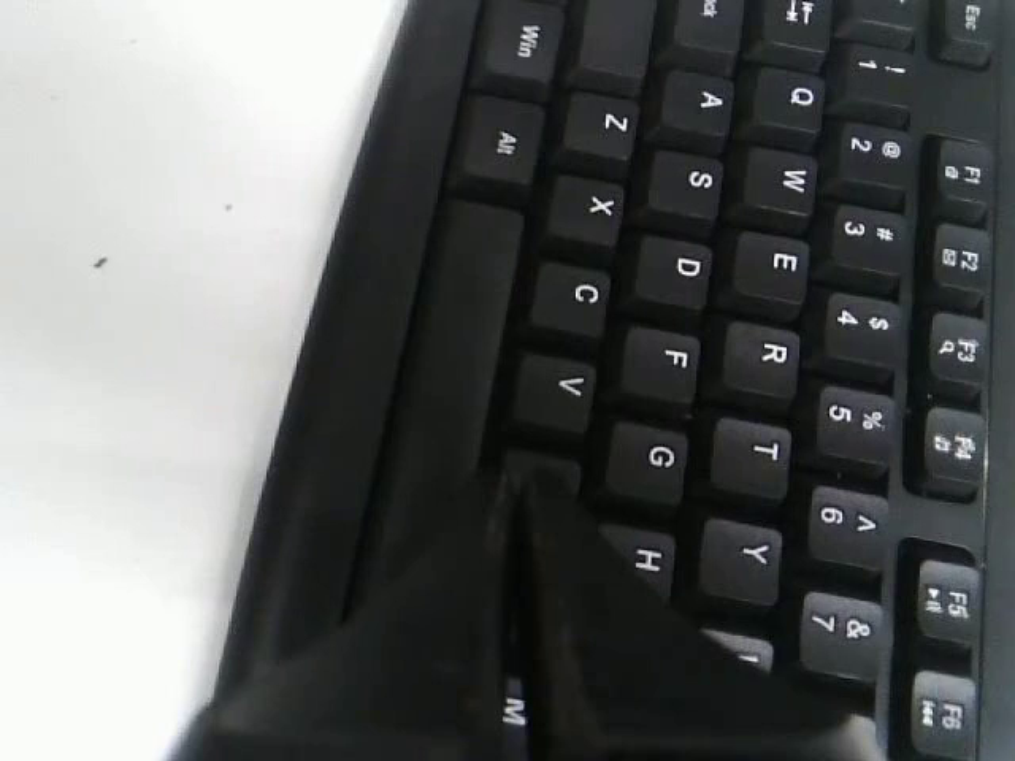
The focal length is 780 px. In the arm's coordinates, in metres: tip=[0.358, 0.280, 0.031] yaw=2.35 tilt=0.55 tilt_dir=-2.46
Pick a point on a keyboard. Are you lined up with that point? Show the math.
Keyboard: at (698, 270)
Going straight down, the gripper lands at: (506, 558)
Gap right in the picture ≈ 0.036 m
Gap up in the picture ≈ 0.055 m
Picture right, in the arm's axes = (cos(yaw), sin(yaw)) = (cos(2.35), sin(2.35)) = (-0.703, 0.711)
Picture up, in the arm's axes = (-sin(yaw), cos(yaw)) = (-0.711, -0.703)
Move = gap right × picture right + gap up × picture up = 0.036 × (-0.703, 0.711) + 0.055 × (-0.711, -0.703) = (-0.064, -0.013) m
Goal = tip + move = (0.358, 0.280) + (-0.064, -0.013) = (0.294, 0.267) m
Distance to move = √((-0.064)² + (-0.013)²) = 0.065 m
Lined up (within 0.02 m)? 0.065 ≥ 0.02, so no
